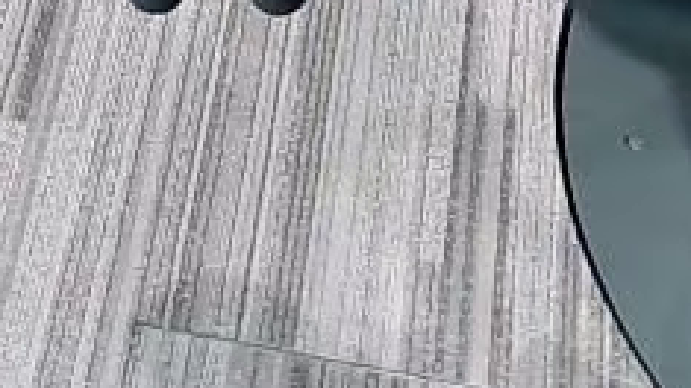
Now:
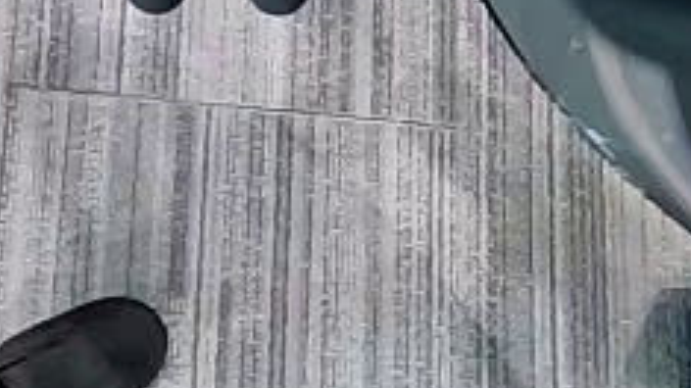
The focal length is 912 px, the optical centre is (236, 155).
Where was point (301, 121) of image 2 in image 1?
[415, 386]
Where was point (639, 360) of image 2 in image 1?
out of view
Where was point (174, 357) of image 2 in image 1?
out of view
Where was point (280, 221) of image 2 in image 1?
out of view
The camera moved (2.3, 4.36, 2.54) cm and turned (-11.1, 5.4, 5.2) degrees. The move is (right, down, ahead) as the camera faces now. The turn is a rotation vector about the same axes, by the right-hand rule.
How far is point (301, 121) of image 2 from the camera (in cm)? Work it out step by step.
Same point in image 1: (415, 386)
Lens distortion: small
Corrected for the turn = (415, 386) rotated by (11.1, -5.4, -5.2) degrees = (335, 190)
Shift in y = 190 - 121 = 69 px
Pixels from centre = 190 - 155 = 35 px
Depth = (focal length × move down - pixels from centre × move ahead) / shift = (912 × 4.36 - 35 × 2.54) / 69 = (3976.32 - 88.9) / 69 = 3887.42 / 69 = 56.3 cm
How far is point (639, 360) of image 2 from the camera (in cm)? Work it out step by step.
Same point in image 1: out of view, so can't triangulate
Depth ≈ 58.7 cm
